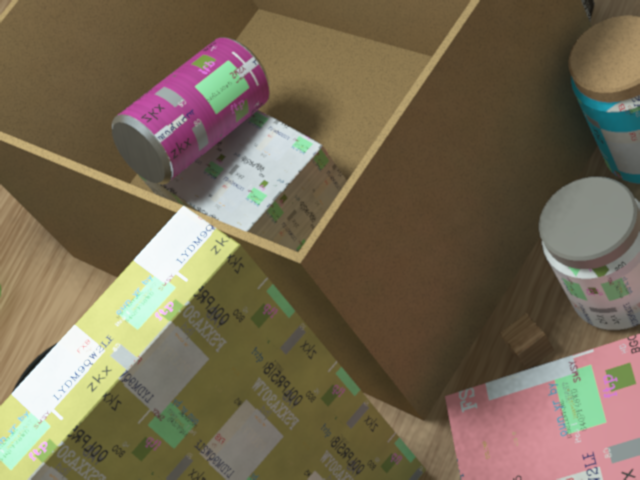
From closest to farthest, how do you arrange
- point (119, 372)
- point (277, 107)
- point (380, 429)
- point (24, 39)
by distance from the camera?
point (119, 372) < point (380, 429) < point (24, 39) < point (277, 107)

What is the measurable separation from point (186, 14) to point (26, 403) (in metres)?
0.58

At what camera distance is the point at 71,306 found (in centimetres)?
128.3

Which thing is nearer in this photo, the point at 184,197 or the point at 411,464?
the point at 411,464

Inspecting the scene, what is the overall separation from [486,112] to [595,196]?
0.09 m

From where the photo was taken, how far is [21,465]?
0.80 meters

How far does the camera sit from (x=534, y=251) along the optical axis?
1115 millimetres

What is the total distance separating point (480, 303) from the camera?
1.08m

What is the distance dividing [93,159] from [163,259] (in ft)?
1.54

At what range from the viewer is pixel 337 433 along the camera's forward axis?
0.96 m

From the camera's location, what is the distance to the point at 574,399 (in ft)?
3.30

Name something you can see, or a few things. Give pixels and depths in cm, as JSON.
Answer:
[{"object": "can", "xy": [191, 110], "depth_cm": 114.9}]

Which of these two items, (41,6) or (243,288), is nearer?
(243,288)

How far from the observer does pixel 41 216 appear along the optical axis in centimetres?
124.4

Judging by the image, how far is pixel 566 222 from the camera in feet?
3.27

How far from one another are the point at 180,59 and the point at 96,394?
58.2cm

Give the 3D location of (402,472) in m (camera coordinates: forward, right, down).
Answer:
(1.030, 0.058, 0.162)

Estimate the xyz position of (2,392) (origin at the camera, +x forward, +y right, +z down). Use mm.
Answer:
(1260, -271, 130)
